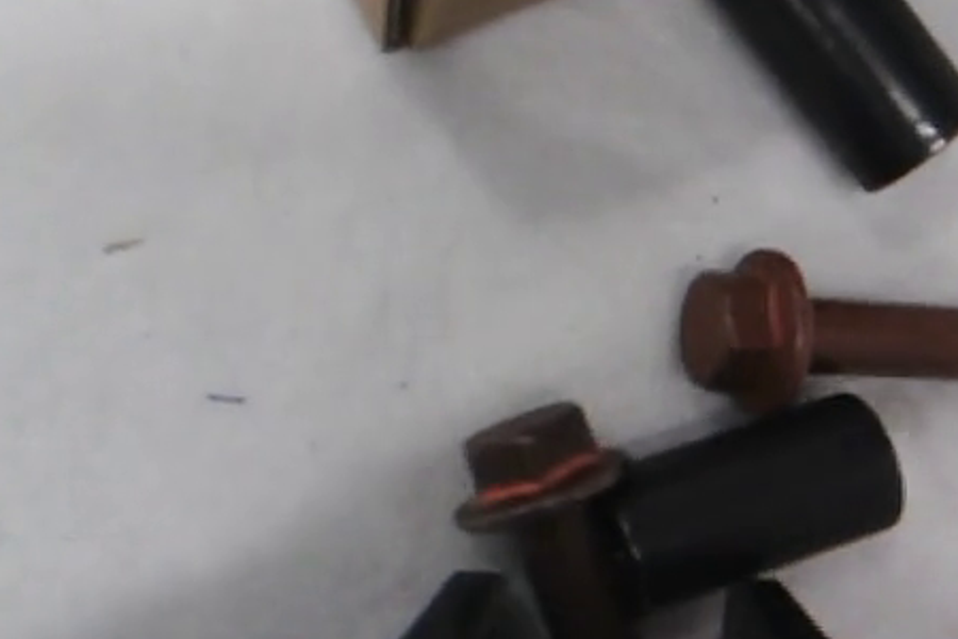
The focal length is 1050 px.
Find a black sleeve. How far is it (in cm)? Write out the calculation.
Position in the image: (763, 503)
Endpoints: (613, 546), (893, 449)
Size in the image = sqrt((893 - 613)^2 + (546 - 449)^2) = 296 px
Actual size ≈ 3.5 cm
Distance = focal length * actual size / size in the image = 1050 * 3.5 / 296 = 12.4 cm
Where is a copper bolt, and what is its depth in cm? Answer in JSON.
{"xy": [563, 546], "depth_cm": 11.4}
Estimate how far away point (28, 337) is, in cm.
11.1
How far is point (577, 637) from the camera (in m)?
0.116
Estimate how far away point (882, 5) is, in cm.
12.3
